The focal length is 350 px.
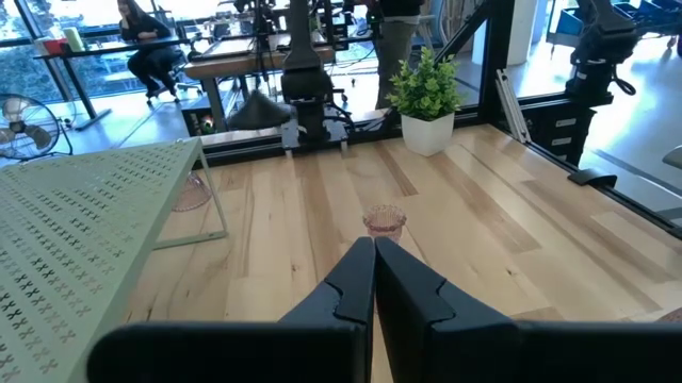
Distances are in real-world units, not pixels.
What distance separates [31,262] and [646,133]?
3.440 metres

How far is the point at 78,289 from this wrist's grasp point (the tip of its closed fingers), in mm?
196

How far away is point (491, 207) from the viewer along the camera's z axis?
47.5 centimetres

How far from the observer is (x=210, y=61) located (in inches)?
70.73

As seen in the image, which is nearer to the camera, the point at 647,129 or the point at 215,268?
the point at 215,268

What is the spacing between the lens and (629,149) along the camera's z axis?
238.7 cm

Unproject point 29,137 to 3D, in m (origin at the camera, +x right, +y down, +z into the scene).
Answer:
(-2.829, -0.523, 3.076)

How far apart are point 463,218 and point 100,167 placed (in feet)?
1.415

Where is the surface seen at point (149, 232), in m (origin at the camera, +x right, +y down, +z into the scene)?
(-0.143, 0.027, 0.253)

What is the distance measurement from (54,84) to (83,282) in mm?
4670

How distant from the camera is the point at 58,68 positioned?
360.0 cm

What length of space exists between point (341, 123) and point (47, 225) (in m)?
0.523

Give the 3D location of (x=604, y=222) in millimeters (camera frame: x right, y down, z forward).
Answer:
(324, 34, 423)

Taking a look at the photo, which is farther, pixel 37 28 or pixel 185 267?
pixel 37 28

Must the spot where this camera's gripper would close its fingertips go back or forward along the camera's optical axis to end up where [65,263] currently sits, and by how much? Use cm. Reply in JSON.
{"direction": "forward", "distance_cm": 11.7}

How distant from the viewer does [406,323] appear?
7.0 cm

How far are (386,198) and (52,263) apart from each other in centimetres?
39.2

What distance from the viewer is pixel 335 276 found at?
0.077 meters

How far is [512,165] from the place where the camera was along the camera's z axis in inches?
22.51

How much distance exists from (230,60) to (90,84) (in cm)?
305.5

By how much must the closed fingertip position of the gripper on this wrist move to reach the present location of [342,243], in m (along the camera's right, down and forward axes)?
(-0.011, 0.041, 0.330)

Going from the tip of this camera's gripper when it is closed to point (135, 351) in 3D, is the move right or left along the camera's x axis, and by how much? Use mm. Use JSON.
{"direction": "left", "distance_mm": 32}

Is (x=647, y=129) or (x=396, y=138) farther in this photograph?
(x=647, y=129)

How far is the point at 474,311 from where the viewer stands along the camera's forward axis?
6.2 centimetres

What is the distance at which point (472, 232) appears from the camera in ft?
1.424

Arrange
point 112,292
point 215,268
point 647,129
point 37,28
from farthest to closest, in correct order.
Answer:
point 37,28
point 647,129
point 215,268
point 112,292

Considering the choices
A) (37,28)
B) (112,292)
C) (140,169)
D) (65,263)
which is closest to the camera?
(112,292)
